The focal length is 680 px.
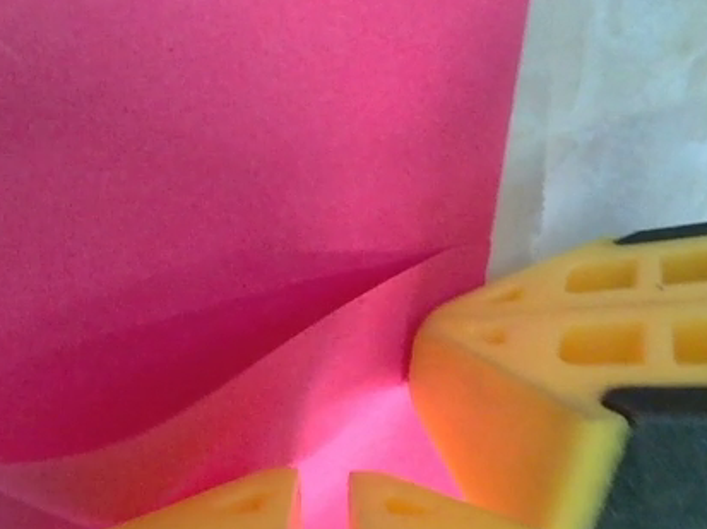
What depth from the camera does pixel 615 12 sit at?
111 mm

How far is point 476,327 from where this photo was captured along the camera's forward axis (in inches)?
3.74

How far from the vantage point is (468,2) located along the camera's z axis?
0.091 meters

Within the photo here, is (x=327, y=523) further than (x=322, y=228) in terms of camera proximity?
Yes

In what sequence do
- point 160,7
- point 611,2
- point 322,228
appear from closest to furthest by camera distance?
point 160,7
point 322,228
point 611,2

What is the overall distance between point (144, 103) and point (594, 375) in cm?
5.6

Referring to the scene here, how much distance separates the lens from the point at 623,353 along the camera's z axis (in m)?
0.085

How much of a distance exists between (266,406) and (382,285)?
2.4 cm

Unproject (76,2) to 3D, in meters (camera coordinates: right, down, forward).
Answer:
(-0.026, -0.025, 0.061)

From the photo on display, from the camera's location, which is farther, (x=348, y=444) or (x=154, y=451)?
(x=348, y=444)

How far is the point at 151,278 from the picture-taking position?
0.076m

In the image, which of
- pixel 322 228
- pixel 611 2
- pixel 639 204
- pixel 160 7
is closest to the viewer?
pixel 160 7

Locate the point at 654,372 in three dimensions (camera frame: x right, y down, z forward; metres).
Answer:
(0.032, 0.011, 0.072)

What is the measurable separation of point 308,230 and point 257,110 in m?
0.018

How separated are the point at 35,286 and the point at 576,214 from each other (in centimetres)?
9.3

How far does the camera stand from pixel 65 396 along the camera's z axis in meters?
0.075

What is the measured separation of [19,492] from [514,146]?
0.084 meters

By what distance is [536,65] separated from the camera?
104mm

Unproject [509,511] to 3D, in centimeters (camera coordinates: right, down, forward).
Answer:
(1.9, 3.0, 8.2)

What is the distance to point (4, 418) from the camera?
71 millimetres

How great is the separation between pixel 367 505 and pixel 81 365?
0.036 m

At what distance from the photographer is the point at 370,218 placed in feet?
0.307

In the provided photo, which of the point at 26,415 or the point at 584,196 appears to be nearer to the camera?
the point at 26,415
